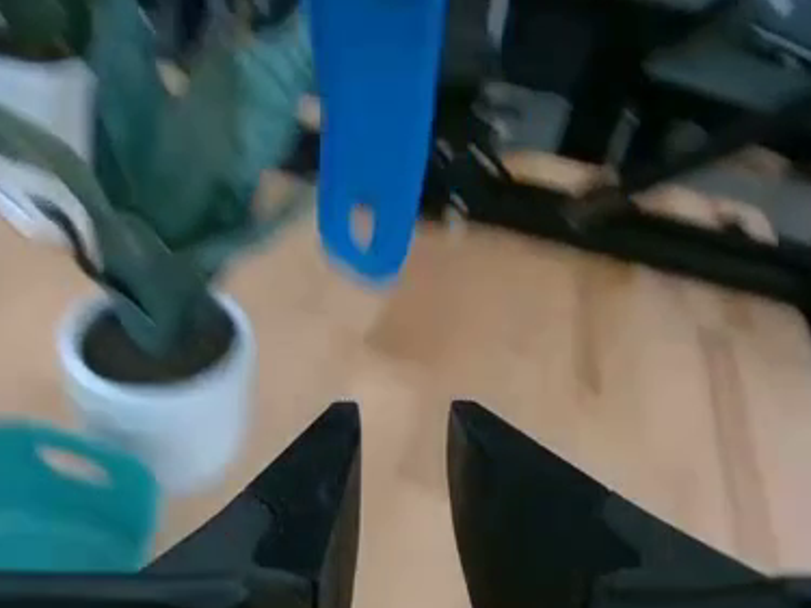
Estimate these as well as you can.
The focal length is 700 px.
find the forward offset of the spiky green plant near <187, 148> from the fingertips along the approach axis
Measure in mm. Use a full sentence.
The approach-axis offset between the TCP and the spiky green plant near <187, 148> is 184 mm.
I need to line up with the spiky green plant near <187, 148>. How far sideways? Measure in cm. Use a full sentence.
Measured sideways from the fingers, the position of the spiky green plant near <187, 148> is 6.9 cm left.
